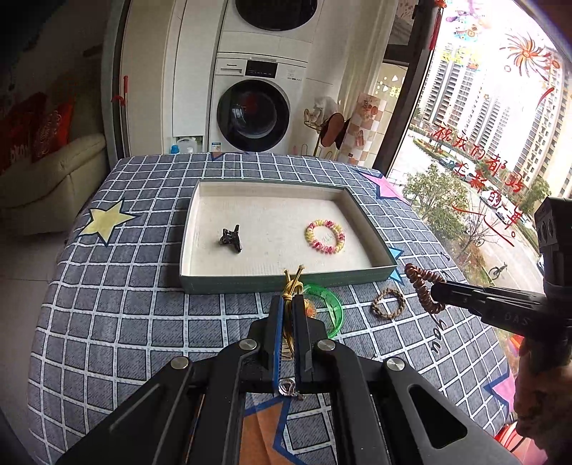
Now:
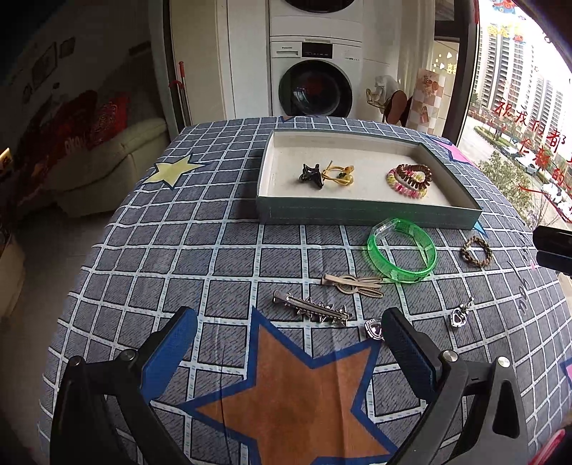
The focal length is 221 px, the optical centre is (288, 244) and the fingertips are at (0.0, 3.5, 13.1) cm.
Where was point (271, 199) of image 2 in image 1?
[191, 278]
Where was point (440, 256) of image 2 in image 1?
[349, 314]
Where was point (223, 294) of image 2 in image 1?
[163, 363]
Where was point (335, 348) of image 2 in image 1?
[254, 403]
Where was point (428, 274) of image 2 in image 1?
[335, 335]
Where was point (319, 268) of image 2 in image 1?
[237, 337]
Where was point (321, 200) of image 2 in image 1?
[236, 277]
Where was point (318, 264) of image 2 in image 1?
[236, 333]
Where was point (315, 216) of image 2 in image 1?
[231, 288]
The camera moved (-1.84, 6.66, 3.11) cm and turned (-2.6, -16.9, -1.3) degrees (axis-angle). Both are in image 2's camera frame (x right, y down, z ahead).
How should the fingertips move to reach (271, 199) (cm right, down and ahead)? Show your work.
In image 1: (191, 278)
Lens distortion: small
Without the rotation = (191, 278) rotated by (2.6, 16.9, 1.3) degrees = (261, 264)
Parallax in y = 264 - 199 = 65 px
Pixels from centre = 264 - 244 = 20 px
Depth = (focal length * move down - pixels from centre * move ahead) / parallax = (221 * 6.66 - 20 * 3.11) / 65 = (1471.86 - 62.2) / 65 = 1409.66 / 65 = 21.7 cm
Right of the camera = (x - centre x) * depth / focal length = (271 - 288) * 21.7 / 221 = -1.7 cm
Down from the camera = (y - centre y) * depth / focal length = (199 - 244) * 21.7 / 221 = -4.4 cm
From the fingertips = (right, down, depth) - fingertips = (-1.7, -4.4, 21.7) - (0.0, 3.5, 13.1) = (-1.7, -7.9, 8.6) cm
If I closed now, would that point be between the fingertips? no
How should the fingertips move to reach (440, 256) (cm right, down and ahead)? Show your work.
In image 1: (349, 314)
Lens distortion: too large to triangulate
Depth: about 20.0 cm
Right of the camera: about 16.7 cm
Down from the camera: about 1.3 cm
From the fingertips = (right, down, depth) - fingertips = (16.7, 1.3, 20.0) - (0.0, 3.5, 13.1) = (16.7, -2.2, 6.9) cm
If I closed now, would that point be between the fingertips? no
